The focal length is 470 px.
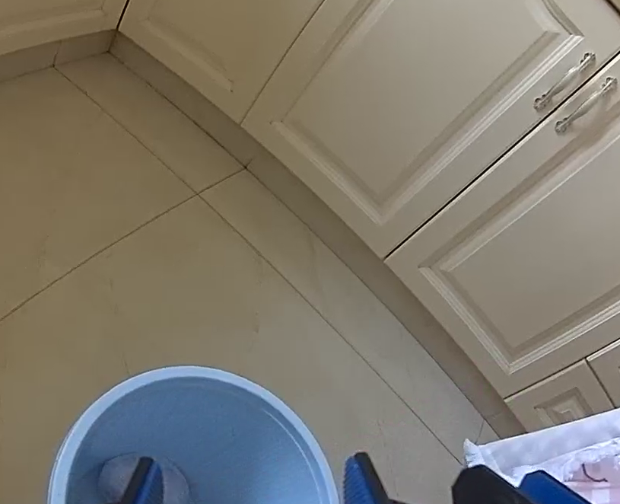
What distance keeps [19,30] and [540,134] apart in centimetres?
94.4

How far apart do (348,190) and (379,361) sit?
33.6 cm

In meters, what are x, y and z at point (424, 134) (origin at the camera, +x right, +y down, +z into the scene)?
(0.201, -0.211, 0.792)

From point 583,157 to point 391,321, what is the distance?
1.728 ft

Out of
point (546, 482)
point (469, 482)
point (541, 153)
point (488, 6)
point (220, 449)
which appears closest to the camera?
point (469, 482)

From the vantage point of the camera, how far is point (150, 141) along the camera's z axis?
2.993 ft

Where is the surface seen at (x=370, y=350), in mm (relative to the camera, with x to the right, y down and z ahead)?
(119, 189, 896)

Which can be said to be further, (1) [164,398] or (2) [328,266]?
(2) [328,266]

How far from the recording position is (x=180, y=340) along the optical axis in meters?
0.676

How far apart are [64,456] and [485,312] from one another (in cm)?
79.9

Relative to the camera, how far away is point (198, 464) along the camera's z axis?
485mm

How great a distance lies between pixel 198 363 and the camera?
67.0 cm

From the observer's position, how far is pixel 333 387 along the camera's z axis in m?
0.790

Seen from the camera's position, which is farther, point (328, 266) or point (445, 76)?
point (328, 266)

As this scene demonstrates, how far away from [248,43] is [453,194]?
48.0cm

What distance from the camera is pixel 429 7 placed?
685mm

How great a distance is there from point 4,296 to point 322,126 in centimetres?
62.3

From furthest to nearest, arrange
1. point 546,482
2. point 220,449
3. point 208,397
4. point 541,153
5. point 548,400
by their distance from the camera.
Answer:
1. point 548,400
2. point 541,153
3. point 220,449
4. point 208,397
5. point 546,482

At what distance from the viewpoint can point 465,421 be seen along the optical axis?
3.102 feet

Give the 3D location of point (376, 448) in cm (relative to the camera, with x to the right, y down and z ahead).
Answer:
(12.4, 33.7, 76.2)

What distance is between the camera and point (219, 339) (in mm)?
715

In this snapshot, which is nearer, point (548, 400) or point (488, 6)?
point (488, 6)

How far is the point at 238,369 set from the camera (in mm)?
703
